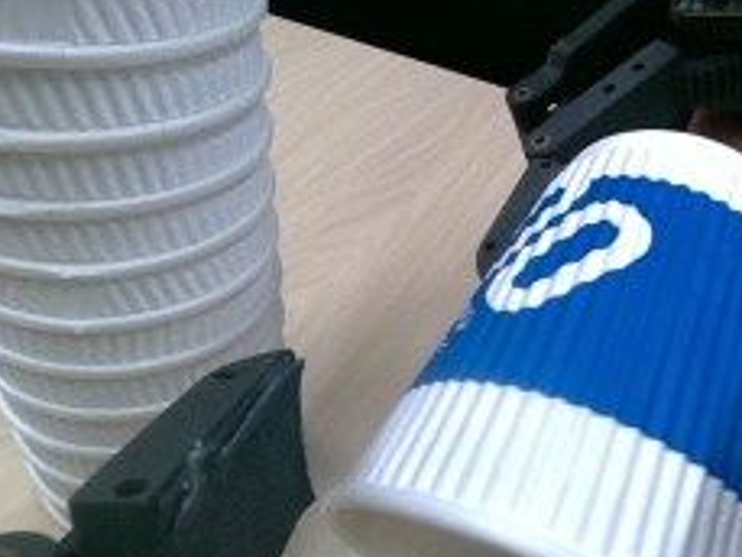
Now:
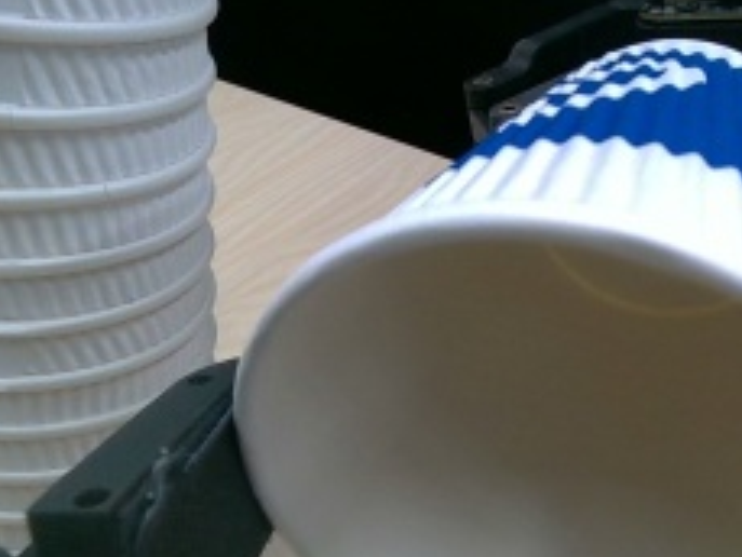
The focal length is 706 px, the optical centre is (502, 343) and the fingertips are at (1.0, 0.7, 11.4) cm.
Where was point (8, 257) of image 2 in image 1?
[74, 200]
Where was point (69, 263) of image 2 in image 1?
[133, 205]
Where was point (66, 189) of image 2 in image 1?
[124, 129]
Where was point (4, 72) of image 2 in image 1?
[55, 9]
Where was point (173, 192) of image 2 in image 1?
[230, 130]
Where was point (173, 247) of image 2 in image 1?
[234, 187]
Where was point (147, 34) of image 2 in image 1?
out of view
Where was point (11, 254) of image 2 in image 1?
[77, 197]
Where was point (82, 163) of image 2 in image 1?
[138, 102]
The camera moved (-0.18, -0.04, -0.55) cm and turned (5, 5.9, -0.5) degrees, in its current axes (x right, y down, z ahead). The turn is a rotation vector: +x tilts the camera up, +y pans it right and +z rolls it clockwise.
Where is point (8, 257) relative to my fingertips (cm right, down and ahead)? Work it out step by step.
Match in image 1: (74, 200)
Lens distortion: small
Without the rotation = (74, 200) rotated by (-5, -5.9, 0.5) degrees = (-24, 251)
Shift in x = -24 - 8 = -32 px
Pixels from centre = -24 - 502 = -526 px
Depth = (focal length * move right - pixels from centre * move ahead) / shift = (706 * (-0.18) - (-526) * (-0.55)) / (-32) = (-127.08 - 289.3) / (-32) = -416.38 / (-32) = 13.0 cm
Right of the camera = (x - centre x) * depth / focal length = (8 - 502) * 13.0 / 706 = -9.1 cm
Down from the camera = (y - centre y) * depth / focal length = (257 - 343) * 13.0 / 706 = -1.6 cm
Offset = (right, down, depth) - fingertips = (-9.1, -1.6, 13.0) - (1.0, 0.7, 11.4) = (-10.1, -2.3, 1.6) cm
Between the fingers? no
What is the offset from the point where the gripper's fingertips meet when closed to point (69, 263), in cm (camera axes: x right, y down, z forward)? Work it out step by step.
Match in image 1: (133, 205)
Lens distortion: small
Without the rotation = (133, 205) rotated by (-5, -5.9, 0.5) degrees = (42, 258)
Shift in x = 42 - 69 = -27 px
Pixels from centre = 42 - 502 = -460 px
Depth = (focal length * move right - pixels from centre * move ahead) / shift = (706 * (-0.18) - (-460) * (-0.55)) / (-27) = (-127.08 - 253) / (-27) = -380.08 / (-27) = 14.1 cm
Right of the camera = (x - centre x) * depth / focal length = (69 - 502) * 14.1 / 706 = -8.6 cm
Down from the camera = (y - centre y) * depth / focal length = (263 - 343) * 14.1 / 706 = -1.6 cm
Offset = (right, down, depth) - fingertips = (-8.6, -1.6, 14.1) - (1.0, 0.7, 11.4) = (-9.6, -2.3, 2.7) cm
Between the fingers? no
